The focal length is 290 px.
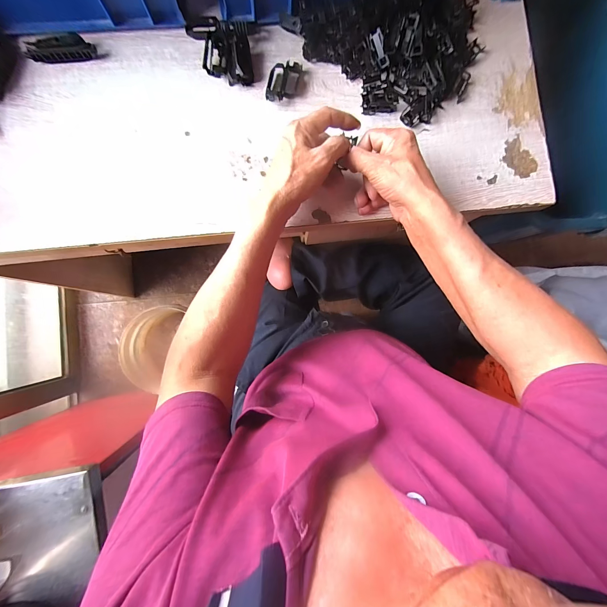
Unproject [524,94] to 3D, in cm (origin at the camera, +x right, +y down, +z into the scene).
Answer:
(32.7, -31.0, 42.8)

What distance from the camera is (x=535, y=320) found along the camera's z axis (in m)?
0.281

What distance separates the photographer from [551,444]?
210 millimetres

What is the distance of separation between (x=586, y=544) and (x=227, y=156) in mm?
471

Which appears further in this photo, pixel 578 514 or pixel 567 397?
pixel 567 397

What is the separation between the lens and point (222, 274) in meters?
0.329

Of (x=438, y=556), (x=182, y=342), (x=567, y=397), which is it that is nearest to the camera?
(x=438, y=556)

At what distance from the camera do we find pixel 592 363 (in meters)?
0.255

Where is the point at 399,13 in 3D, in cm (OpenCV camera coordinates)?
(12.3, -37.1, 36.9)

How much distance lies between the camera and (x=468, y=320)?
1.105 feet

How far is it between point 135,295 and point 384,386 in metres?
1.087

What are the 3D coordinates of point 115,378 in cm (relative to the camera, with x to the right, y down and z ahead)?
(-75.2, 30.0, 116.0)

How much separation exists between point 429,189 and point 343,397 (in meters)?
0.238

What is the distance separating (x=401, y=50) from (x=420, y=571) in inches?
21.19

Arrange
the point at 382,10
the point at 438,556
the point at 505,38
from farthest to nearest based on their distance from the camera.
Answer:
the point at 505,38, the point at 382,10, the point at 438,556

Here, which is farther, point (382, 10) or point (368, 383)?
point (382, 10)

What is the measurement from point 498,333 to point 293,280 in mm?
347

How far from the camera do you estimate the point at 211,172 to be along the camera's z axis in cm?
38.6

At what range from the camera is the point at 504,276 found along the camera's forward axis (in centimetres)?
29.7

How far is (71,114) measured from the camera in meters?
0.372

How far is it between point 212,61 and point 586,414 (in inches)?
21.66

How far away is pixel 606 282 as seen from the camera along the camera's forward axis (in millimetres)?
816
